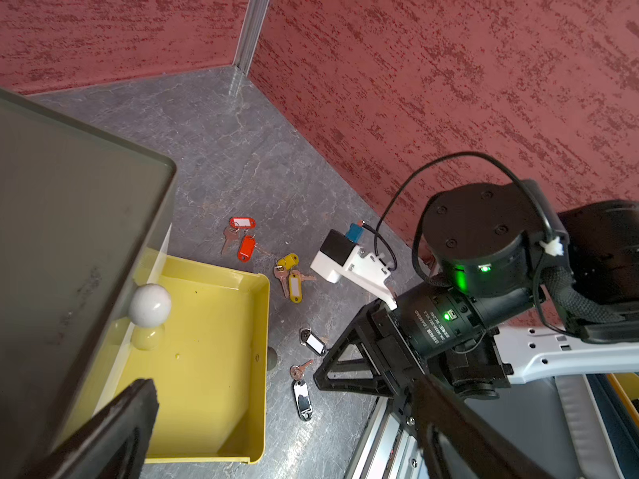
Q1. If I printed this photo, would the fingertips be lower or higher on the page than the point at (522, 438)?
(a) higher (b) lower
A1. (a)

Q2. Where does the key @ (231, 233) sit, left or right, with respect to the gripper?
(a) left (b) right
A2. (a)

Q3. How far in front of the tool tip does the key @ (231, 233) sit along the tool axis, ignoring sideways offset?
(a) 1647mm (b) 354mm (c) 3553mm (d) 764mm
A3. (b)

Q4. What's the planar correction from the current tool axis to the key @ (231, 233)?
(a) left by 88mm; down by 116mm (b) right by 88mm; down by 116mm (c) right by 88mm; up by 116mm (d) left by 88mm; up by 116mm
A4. (a)

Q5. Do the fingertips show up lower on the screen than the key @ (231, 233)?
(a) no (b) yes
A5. (b)

